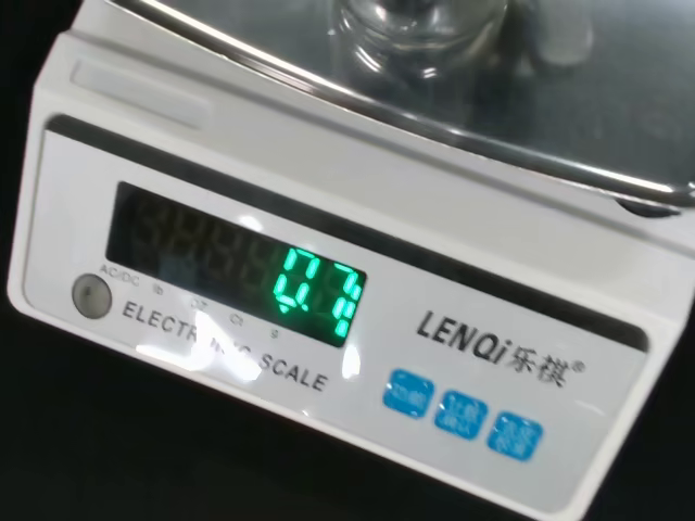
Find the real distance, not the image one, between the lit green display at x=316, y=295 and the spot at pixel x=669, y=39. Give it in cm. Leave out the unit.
11.4
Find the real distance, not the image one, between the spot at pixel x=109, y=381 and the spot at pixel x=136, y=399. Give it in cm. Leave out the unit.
1.1
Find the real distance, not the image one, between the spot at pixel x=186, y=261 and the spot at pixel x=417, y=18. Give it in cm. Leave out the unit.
9.4
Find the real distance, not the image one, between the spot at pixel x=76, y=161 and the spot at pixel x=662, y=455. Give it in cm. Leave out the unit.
20.7
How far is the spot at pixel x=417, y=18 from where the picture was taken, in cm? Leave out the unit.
17.3
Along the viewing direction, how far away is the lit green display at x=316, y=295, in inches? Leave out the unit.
7.5
